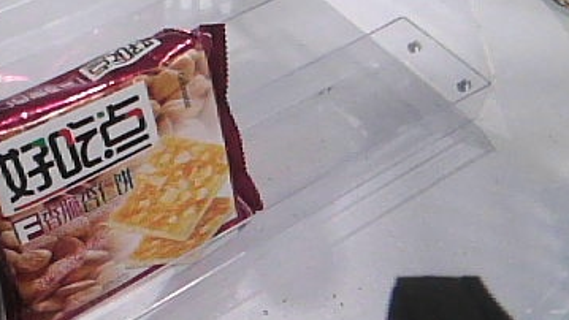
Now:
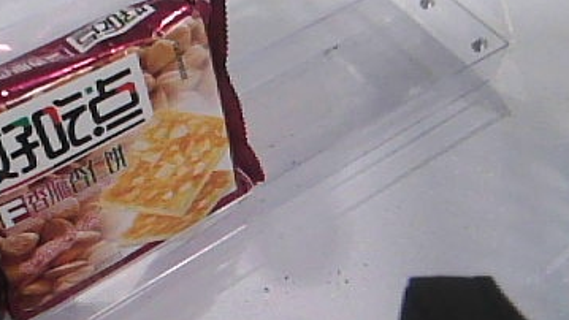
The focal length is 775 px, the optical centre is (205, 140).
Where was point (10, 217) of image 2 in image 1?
[25, 234]
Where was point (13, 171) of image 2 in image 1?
[30, 189]
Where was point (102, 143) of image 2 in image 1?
[111, 165]
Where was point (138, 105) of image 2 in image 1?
[145, 130]
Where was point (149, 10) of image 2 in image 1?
[156, 43]
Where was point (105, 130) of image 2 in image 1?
[114, 153]
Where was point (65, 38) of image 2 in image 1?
[78, 69]
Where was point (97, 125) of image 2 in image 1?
[107, 148]
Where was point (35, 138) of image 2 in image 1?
[51, 158]
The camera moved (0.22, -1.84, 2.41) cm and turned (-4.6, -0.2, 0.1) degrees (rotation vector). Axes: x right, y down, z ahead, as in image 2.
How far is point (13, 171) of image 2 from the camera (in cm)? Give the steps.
Match in image 1: (30, 189)
Lens distortion: small
With the camera's turn undone = (30, 189) rotated by (4.6, 0.2, -0.1) degrees = (33, 127)
Disparity in y = 127 - 171 = -44 px
Pixels from centre = 127 - 140 = -13 px
Depth = (focal length × move down - pixels from centre × move ahead) / disparity = (775 × (-1.84) - (-13) × 2.41) / (-44) = (-1426 - (-31.33)) / (-44) = -1394.67 / (-44) = 31.7 cm
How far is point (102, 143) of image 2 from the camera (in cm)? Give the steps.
Match in image 1: (111, 165)
Lens distortion: small
With the camera's turn undone = (111, 165) rotated by (4.6, 0.2, -0.1) degrees = (114, 103)
Disparity in y = 103 - 143 = -40 px
Pixels from centre = 103 - 140 = -37 px
Depth = (focal length × move down - pixels from centre × move ahead) / disparity = (775 × (-1.84) - (-37) × 2.41) / (-40) = (-1426 - (-89.17)) / (-40) = -1336.83 / (-40) = 33.4 cm
